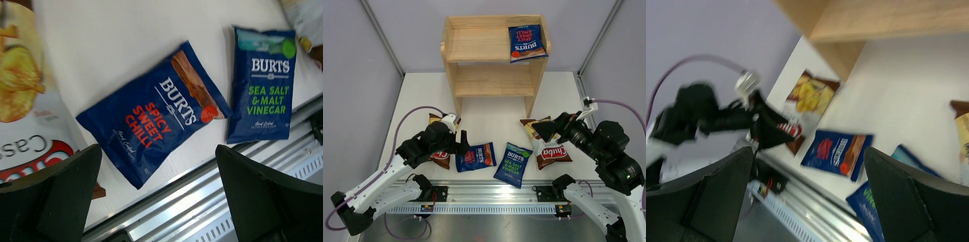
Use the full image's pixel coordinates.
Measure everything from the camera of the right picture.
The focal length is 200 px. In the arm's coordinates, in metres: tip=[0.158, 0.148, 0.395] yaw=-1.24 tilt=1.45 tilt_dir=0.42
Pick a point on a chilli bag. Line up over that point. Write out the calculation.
Chilli bag: pixel (837, 151)
Where the gripper would land: (917, 208)
Error right in the picture ≈ -0.155 m
Error up in the picture ≈ 0.155 m
Picture right, in the arm's axes = (cos(yaw), sin(yaw)) = (cos(-1.24), sin(-1.24)) = (0.325, -0.946)
Picture up, in the arm's axes = (-sin(yaw), cos(yaw)) = (0.946, 0.325)
Move = error right × picture right + error up × picture up = -0.155 × (0.325, -0.946) + 0.155 × (0.946, 0.325) = (0.096, 0.197) m
Target = tip + move = (0.158, 0.148) + (0.096, 0.197) = (0.254, 0.345) m
Distance to move = √(0.096² + 0.197²) = 0.219 m
Lined up before moving (within 0.02 m)? 0.219 ≥ 0.02, so no
